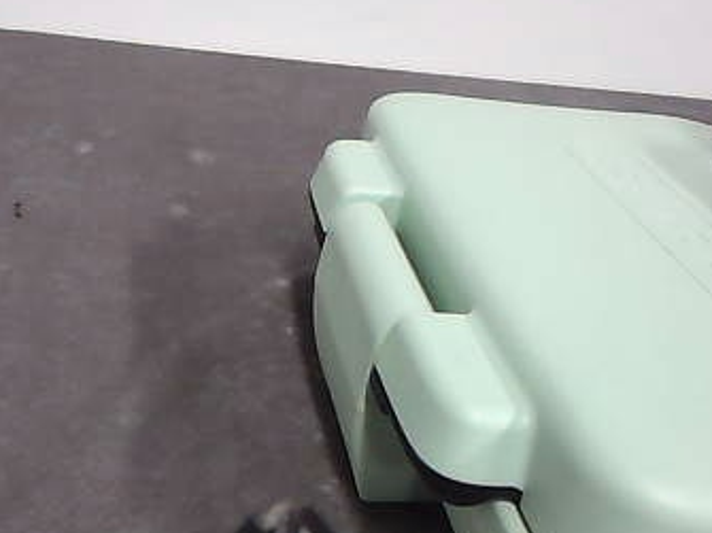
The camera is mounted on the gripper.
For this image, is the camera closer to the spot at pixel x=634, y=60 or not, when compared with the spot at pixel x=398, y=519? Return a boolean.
false
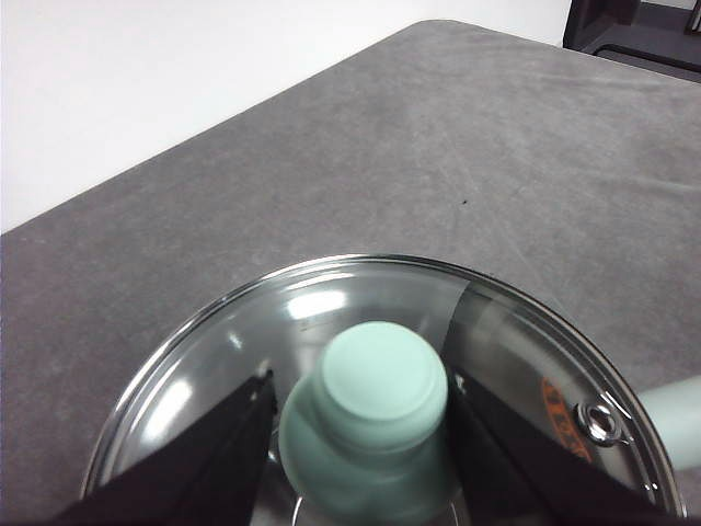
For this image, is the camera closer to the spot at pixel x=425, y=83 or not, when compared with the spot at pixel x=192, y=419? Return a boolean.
false
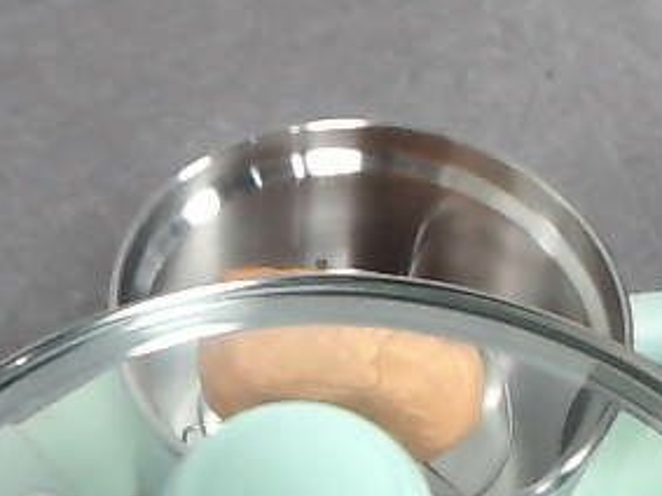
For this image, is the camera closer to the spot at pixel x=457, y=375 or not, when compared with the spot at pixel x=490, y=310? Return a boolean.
false
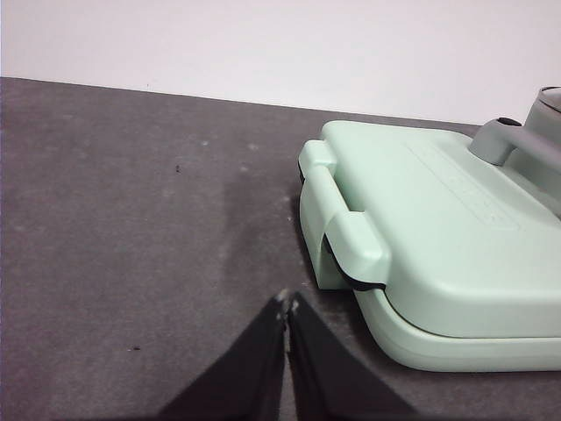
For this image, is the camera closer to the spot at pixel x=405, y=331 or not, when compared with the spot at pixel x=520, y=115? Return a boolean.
true
